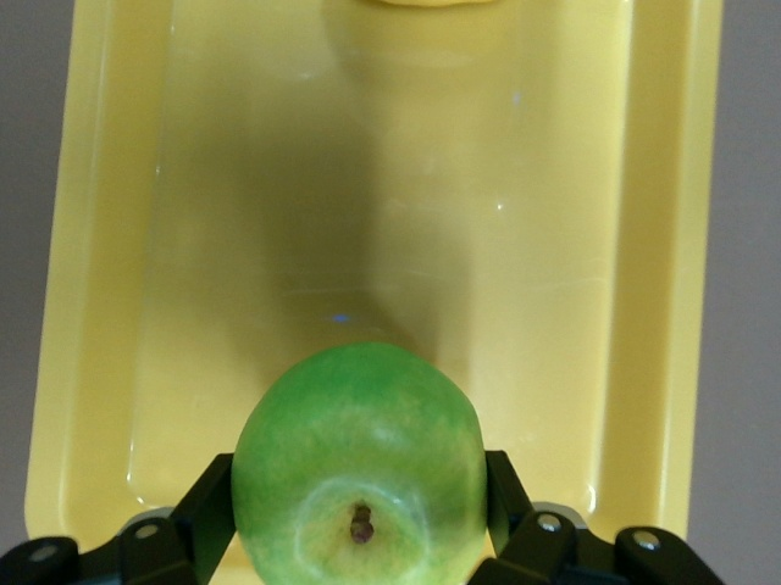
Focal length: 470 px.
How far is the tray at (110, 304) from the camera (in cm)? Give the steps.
Physical size ~ 25.9 cm
Edge pixels: (50, 274), (702, 274)
Size in pixels = 702 - 50 = 652 px
Depth = focal length * physical size / size in pixels = 470 * 25.9 / 652 = 18.7 cm
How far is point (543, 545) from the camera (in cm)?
10.0
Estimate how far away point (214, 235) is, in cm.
20.8
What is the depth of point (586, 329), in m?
0.22
